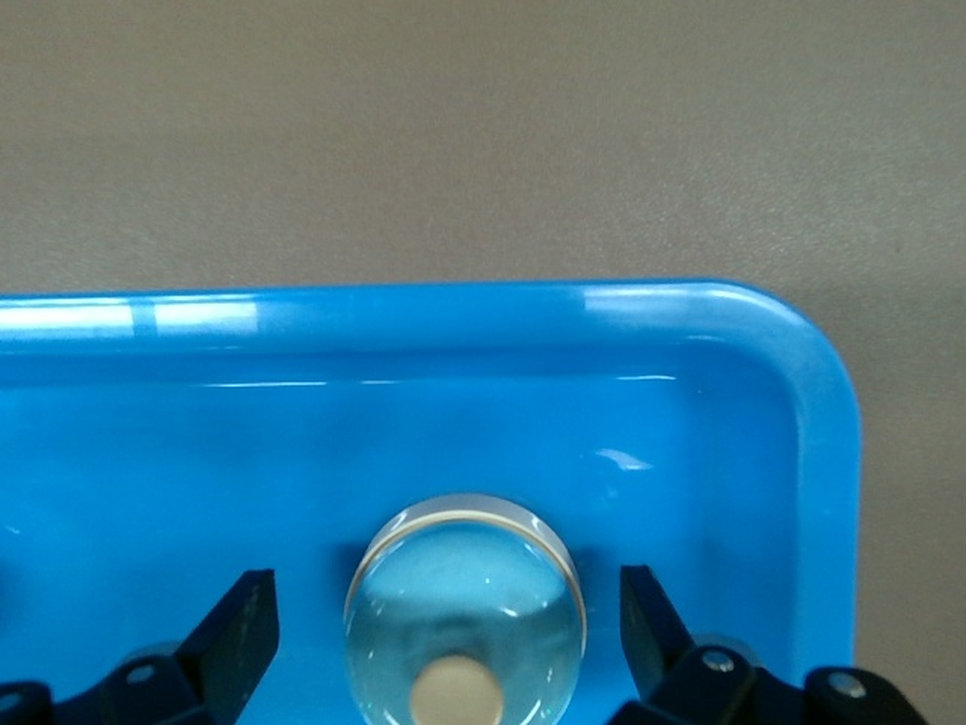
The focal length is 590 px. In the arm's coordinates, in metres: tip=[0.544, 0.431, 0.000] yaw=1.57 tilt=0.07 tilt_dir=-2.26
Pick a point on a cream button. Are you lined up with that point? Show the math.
Cream button: pixel (455, 694)
Spot straight below the gripper: (447, 577)
Error right in the image ≈ 0.005 m
Error up in the image ≈ -0.008 m
Image right, in the arm's axes = (cos(yaw), sin(yaw)) = (cos(1.57), sin(1.57)) = (0.001, 1.000)
Image up, in the arm's axes = (-sin(yaw), cos(yaw)) = (-1.000, 0.001)
Move = error right * image right + error up * image up = 0.005 * (0.001, 1.000) + (-0.008) * (-1.000, 0.001) = (0.008, 0.005) m
New position = tip + move = (0.544, 0.431) + (0.008, 0.005) = (0.552, 0.436) m
Length of the move = sqrt(0.008^2 + 0.005^2) = 0.009 m
Lined up (within 0.02 m)? 0.009 < 0.02, so yes
